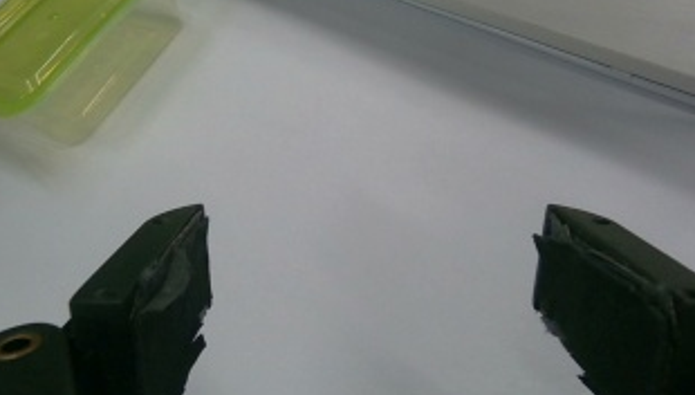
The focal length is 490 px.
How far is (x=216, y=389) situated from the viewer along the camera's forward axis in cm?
19.9

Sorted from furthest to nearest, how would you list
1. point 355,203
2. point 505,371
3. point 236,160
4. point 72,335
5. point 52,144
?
point 52,144, point 236,160, point 355,203, point 505,371, point 72,335

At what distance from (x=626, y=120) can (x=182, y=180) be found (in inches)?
8.79

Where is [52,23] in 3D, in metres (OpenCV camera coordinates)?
(-0.185, -0.109, 0.300)

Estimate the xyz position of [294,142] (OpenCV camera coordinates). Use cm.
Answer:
(-2.9, -3.0, 26.5)

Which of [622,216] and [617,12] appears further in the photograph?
[617,12]

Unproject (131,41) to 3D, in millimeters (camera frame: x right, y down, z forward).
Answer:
(-157, -113, 349)

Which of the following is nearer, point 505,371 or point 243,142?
point 505,371

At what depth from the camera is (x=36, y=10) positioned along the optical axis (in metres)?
0.32

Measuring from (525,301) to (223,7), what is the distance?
0.28 metres

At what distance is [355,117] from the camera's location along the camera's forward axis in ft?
0.87

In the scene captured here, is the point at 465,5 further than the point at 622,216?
Yes

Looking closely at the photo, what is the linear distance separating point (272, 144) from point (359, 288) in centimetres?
10.0

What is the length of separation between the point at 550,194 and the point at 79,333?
0.643ft

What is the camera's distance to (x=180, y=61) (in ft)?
1.06

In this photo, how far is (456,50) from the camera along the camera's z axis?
27.4 cm

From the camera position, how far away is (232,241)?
0.24 m

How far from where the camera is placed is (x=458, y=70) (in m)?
0.27

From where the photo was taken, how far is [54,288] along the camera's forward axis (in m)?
0.24

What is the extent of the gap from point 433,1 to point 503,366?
0.21 m

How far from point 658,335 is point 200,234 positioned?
0.254ft

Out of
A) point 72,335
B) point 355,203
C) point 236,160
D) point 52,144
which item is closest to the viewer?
point 72,335

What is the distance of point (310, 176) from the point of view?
0.818 feet
